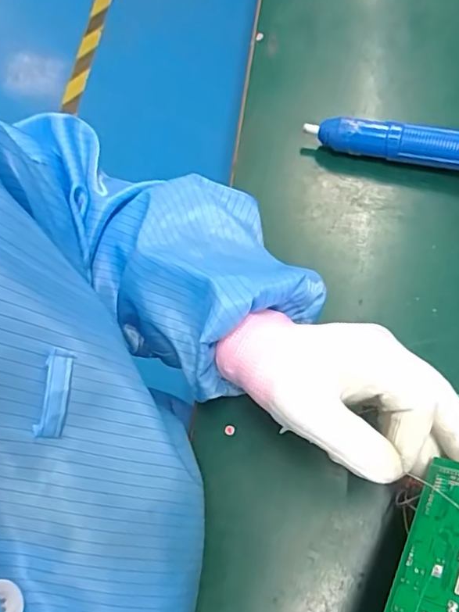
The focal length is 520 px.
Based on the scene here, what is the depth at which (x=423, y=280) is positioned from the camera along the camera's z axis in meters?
0.386

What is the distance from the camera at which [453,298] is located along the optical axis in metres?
0.376

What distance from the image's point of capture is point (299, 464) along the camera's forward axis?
1.055 ft

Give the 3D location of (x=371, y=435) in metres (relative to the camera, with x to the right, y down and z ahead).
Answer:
(0.071, 0.065, 0.247)

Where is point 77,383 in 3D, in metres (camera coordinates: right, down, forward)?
(-0.064, 0.035, 0.226)

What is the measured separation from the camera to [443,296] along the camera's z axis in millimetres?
378

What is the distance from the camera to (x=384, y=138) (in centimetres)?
43.1

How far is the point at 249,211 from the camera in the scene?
376 mm

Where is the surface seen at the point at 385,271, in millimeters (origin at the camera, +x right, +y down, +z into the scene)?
(119, -23, 393)

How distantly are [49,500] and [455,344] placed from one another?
28.1cm

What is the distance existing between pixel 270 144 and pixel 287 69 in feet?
0.295

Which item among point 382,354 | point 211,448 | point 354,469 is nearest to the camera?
point 354,469

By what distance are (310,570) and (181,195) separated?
244 mm

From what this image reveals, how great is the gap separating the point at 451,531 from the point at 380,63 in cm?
41.7

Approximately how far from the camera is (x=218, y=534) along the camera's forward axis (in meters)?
0.307

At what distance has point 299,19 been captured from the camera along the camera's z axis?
0.536 metres

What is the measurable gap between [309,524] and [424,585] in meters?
0.095

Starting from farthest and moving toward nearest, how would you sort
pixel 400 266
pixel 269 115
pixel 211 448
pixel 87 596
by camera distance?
1. pixel 269 115
2. pixel 400 266
3. pixel 211 448
4. pixel 87 596

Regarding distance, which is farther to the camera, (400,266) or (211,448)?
(400,266)

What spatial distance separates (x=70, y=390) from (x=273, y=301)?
0.120 metres

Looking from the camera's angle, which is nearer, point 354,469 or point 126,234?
point 354,469

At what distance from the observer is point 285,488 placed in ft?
1.037

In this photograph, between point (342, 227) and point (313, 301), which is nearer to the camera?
point (313, 301)
